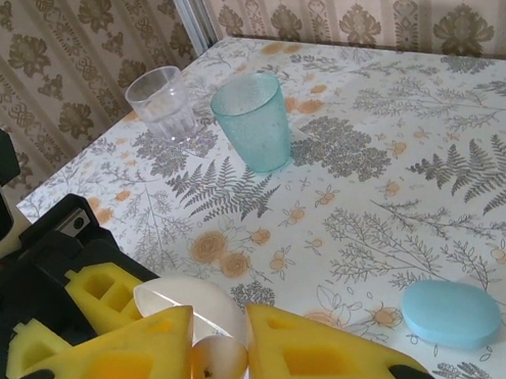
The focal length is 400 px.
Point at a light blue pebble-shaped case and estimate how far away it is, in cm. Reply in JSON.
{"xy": [455, 315], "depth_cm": 26.4}
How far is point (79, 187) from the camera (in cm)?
60.2
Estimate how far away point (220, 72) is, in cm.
70.5
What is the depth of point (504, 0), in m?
0.437
